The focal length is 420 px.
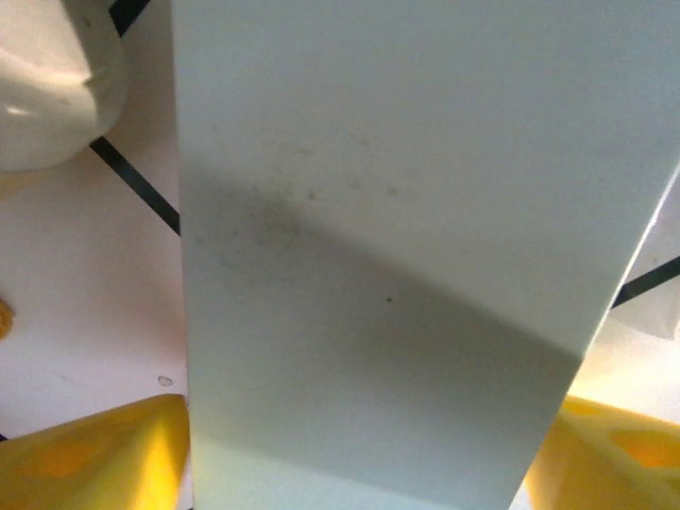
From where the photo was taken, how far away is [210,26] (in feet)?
0.14

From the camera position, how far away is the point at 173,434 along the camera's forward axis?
0.278ft

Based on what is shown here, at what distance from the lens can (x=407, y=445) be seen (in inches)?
2.74

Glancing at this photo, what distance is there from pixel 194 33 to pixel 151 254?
0.201ft

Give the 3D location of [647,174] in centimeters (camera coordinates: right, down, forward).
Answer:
(3.5, -1.0, 4.7)

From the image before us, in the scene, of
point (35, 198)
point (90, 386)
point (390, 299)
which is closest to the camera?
point (390, 299)

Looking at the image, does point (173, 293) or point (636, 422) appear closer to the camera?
point (636, 422)

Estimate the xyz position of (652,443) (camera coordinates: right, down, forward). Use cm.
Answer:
(5.2, 3.1, 6.9)

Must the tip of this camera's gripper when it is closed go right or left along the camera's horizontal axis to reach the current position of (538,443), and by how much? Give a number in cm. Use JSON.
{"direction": "right", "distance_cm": 3.0}

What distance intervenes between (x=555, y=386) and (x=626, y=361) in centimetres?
4.6

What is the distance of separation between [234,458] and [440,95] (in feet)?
0.22

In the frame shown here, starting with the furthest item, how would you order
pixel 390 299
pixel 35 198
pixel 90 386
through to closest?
pixel 90 386
pixel 35 198
pixel 390 299

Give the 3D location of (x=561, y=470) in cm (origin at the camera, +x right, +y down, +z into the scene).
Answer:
(3.9, 3.7, 7.2)

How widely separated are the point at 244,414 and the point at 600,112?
0.07 metres

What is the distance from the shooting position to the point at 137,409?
0.08m

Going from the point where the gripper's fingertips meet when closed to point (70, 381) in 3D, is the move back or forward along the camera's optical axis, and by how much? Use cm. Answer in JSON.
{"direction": "forward", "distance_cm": 2.0}

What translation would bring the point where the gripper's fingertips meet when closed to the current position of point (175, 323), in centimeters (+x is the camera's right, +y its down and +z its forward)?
(-4.2, -1.9, 0.9)

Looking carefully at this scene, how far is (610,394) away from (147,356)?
0.373 ft

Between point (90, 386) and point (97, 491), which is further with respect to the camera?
point (90, 386)

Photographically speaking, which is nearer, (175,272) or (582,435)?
(582,435)

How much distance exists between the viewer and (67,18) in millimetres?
51

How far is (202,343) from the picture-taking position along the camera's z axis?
63 mm

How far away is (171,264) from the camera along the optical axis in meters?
0.09

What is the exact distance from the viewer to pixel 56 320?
104mm

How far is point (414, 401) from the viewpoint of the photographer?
6.5 centimetres

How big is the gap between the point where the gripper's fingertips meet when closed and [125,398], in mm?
64

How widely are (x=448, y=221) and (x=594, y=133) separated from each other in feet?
0.06
